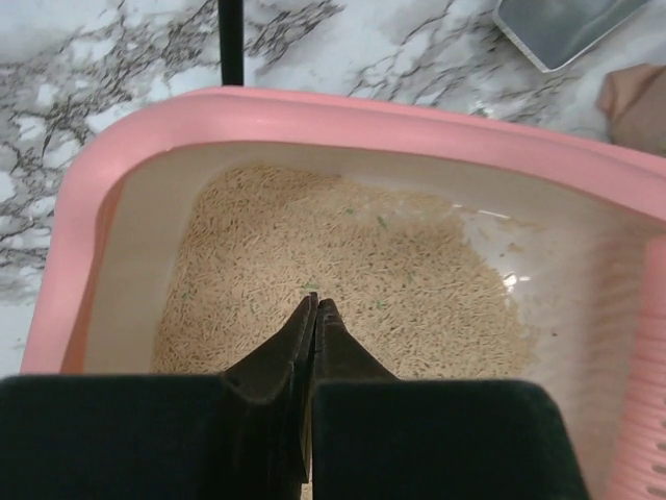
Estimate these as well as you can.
What is the depth value of the surface at (247,304)? (Unit: mm) Digits only.
268

What is the depth value of the surface at (616,59)? (Unit: mm) Digits only.
282

What is the depth value of the surface at (136,332)? (Unit: mm) Digits only.
255

What is the depth value of the surface at (560,393)? (Unit: mm) Digits only.
293

